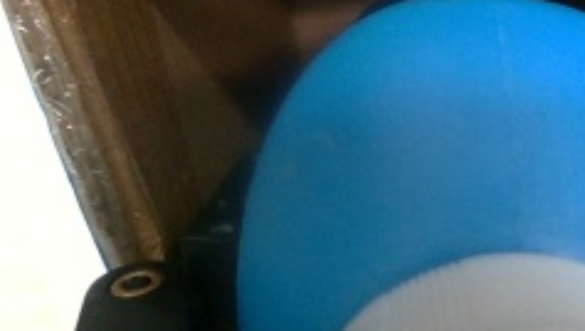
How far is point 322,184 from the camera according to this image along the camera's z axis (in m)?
0.07

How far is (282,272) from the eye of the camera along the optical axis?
0.08 meters

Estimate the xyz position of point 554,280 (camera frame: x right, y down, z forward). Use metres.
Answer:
(0.030, 0.014, 0.059)

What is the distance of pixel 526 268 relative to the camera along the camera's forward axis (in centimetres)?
6.2

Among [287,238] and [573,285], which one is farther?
[287,238]

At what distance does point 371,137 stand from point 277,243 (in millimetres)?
21

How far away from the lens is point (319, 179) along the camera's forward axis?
0.08m

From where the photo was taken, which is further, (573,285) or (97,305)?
(97,305)

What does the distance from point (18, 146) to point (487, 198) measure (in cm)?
27.2

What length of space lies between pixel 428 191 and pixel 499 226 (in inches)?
0.41

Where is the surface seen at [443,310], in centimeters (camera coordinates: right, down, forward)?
(1.7, 1.6, 5.9)

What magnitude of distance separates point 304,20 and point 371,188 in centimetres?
18.8

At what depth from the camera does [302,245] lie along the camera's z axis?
7.7 cm

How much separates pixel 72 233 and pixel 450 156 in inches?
10.58

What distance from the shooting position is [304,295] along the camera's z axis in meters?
0.08

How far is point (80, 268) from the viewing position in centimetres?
30.8

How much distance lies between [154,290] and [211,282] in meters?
0.01

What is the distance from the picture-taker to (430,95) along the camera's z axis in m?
0.07

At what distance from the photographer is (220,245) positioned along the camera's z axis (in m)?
0.09

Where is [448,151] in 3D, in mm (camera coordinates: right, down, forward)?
(21, -2, 70)
